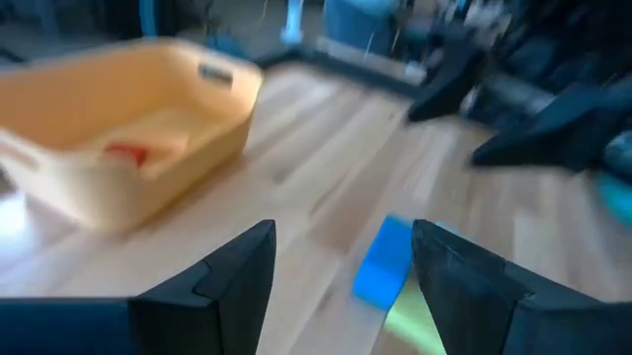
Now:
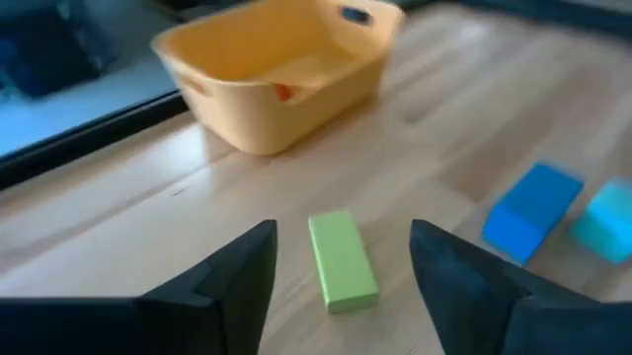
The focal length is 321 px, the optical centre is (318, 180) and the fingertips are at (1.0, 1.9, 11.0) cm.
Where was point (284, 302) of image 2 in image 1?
out of view
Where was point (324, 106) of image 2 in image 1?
[190, 173]
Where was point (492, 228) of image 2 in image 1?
[360, 282]
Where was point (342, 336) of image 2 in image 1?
out of view
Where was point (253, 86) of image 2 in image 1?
[104, 167]
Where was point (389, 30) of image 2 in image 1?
[254, 95]
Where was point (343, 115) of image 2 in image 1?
[209, 177]
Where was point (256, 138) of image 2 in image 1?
[109, 217]
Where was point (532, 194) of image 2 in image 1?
[388, 246]
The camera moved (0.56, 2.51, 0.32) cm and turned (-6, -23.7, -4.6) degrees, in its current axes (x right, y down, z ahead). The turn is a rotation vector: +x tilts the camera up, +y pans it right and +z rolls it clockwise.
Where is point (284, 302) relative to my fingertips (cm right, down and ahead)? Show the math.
In image 1: out of view, so can't triangulate
Estimated depth ≈ 18.8 cm
Right of the camera = (x − centre x) × depth ÷ focal length = (284 − 318) × 18.8 ÷ 321 = -2.0 cm
Down from the camera = (y − centre y) × depth ÷ focal length = (302 − 180) × 18.8 ÷ 321 = 7.1 cm
From the fingertips = (right, down, depth) − fingertips = (-2.0, 7.1, 18.8) − (1.0, 1.9, 11.0) = (-3.0, 5.2, 7.8) cm
If I closed now, would that point be between the fingertips? no
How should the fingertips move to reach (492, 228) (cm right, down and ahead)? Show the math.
In image 1: (360, 282)
Lens distortion: small
Without the rotation = (360, 282) rotated by (6, 23.7, 4.6) degrees = (499, 267)
Shift in y = 267 − 228 = 39 px
Pixels from centre = 267 − 180 = 87 px
Depth = (focal length × move down − pixels from centre × move ahead) ÷ shift = (321 × 2.51 − 87 × 0.32) ÷ 39 = (805.71 − 27.84) ÷ 39 = 777.87 ÷ 39 = 19.9 cm
Right of the camera = (x − centre x) × depth ÷ focal length = (492 − 318) × 19.9 ÷ 321 = 10.8 cm
Down from the camera = (y − centre y) × depth ÷ focal length = (228 − 180) × 19.9 ÷ 321 = 3.0 cm
From the fingertips = (right, down, depth) − fingertips = (10.8, 3.0, 19.9) − (1.0, 1.9, 11.0) = (9.8, 1.1, 8.9) cm
If I closed now, would that point be between the fingertips? no
